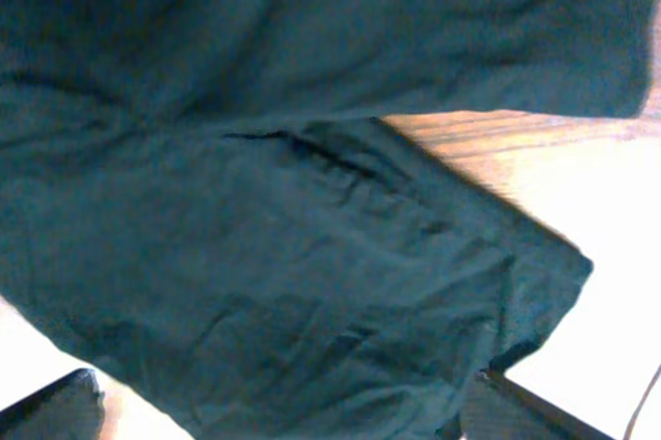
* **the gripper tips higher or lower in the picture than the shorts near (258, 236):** Lower.
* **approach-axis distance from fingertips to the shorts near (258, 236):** 21.5 cm.
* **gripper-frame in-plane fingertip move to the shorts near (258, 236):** Left by 1.9 cm, down by 6.1 cm.
